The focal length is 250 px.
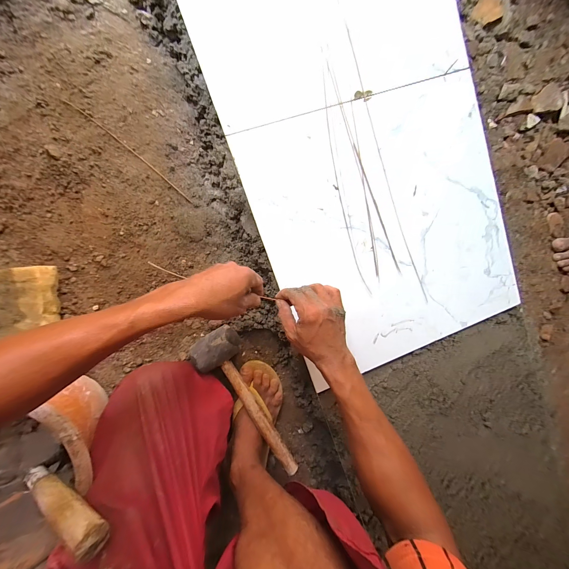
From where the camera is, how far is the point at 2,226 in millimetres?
427

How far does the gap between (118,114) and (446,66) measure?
0.609m

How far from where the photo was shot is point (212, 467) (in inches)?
14.89

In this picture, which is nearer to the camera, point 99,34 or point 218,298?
point 218,298

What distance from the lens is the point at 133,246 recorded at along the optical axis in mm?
466

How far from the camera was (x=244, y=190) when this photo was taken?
1.440ft

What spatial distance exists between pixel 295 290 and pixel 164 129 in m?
0.393

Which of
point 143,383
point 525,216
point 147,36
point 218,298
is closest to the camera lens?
point 218,298

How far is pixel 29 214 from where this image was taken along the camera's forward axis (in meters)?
0.434

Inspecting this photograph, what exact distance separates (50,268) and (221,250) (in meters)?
0.290

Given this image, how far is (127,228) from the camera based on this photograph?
463mm

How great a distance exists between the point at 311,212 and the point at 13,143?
20.41 inches

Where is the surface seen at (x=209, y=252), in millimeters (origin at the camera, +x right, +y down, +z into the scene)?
(-147, -63, 490)

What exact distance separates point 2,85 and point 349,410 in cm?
74.0

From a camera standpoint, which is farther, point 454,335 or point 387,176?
point 454,335

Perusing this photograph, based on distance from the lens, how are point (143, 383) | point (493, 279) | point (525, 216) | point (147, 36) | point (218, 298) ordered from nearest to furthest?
point (218, 298), point (143, 383), point (147, 36), point (493, 279), point (525, 216)

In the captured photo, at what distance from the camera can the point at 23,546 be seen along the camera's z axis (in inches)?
13.04

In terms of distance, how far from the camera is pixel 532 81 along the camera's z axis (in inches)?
23.20

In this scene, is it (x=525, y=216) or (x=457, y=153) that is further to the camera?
(x=525, y=216)

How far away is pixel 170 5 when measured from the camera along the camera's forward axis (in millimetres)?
409

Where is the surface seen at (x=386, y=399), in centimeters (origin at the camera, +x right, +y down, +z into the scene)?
(21.5, 24.3, 52.2)

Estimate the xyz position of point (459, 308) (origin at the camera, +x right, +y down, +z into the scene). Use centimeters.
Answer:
(37.1, 5.1, 52.6)

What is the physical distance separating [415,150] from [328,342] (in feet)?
1.376
